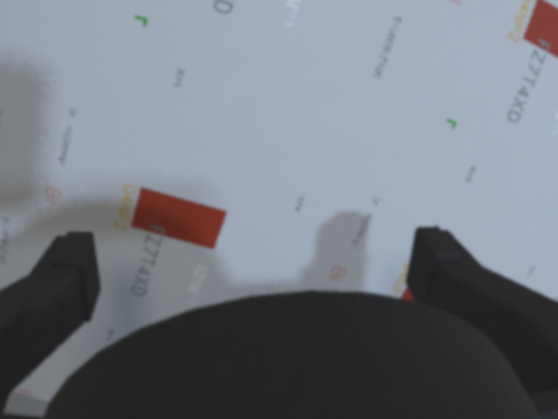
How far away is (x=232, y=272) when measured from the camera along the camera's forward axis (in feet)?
0.562

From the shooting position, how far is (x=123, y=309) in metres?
0.174

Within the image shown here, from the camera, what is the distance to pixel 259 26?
0.449ft

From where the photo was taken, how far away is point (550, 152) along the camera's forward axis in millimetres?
163

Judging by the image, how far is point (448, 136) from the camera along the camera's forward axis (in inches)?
6.18

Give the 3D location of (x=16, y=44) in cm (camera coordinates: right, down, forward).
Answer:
(-7.4, -4.8, 13.1)

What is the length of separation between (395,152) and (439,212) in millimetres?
28

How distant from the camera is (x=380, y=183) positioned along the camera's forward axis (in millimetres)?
162

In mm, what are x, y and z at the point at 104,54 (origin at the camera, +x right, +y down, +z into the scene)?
(-48, -44, 135)

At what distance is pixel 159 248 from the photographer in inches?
6.48

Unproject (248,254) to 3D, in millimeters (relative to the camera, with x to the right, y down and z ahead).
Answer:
(-10, 15, 169)

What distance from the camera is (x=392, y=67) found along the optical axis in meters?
0.146

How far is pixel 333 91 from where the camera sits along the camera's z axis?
14.7 cm
